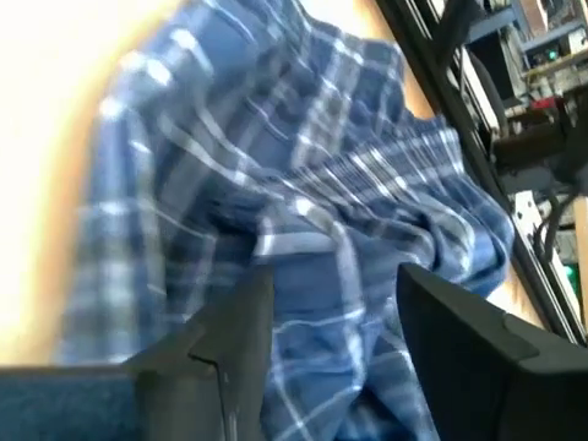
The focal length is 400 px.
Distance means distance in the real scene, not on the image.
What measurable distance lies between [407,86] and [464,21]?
61mm

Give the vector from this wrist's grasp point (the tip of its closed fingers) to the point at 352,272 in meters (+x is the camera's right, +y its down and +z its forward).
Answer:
(0.010, -0.001, 0.029)

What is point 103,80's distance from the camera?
13.5cm

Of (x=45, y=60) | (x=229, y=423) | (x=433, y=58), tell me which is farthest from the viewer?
(x=433, y=58)

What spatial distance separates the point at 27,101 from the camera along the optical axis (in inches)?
4.55

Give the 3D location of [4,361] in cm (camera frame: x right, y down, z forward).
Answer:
(-7.2, 3.5, 9.8)

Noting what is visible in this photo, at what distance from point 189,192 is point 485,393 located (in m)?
0.108

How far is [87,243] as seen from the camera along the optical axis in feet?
0.330

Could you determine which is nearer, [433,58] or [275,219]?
[275,219]

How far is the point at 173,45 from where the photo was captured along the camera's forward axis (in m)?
0.130

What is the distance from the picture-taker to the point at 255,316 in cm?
8.2

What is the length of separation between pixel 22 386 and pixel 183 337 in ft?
0.103

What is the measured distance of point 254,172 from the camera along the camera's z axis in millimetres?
165

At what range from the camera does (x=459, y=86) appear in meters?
0.347

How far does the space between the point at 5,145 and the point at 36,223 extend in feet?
0.076

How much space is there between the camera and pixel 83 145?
0.125 metres

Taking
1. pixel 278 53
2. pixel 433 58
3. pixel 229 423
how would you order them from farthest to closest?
pixel 433 58, pixel 278 53, pixel 229 423

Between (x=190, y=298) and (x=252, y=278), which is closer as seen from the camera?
(x=252, y=278)

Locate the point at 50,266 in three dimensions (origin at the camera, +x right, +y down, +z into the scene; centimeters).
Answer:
(-6.8, 1.3, 11.1)

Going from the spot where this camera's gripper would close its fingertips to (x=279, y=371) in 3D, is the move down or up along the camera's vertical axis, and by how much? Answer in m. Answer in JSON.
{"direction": "down", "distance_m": 0.030}

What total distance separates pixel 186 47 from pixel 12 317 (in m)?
0.096

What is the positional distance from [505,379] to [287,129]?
15.0cm

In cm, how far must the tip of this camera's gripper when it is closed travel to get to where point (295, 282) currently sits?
2.7

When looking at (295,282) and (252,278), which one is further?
(295,282)

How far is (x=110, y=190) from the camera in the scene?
10.2cm

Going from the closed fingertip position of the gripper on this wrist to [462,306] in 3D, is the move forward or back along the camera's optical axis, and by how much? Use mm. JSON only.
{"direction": "back", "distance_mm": 32}

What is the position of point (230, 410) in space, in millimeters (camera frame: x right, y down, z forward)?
(-11, 32, 67)
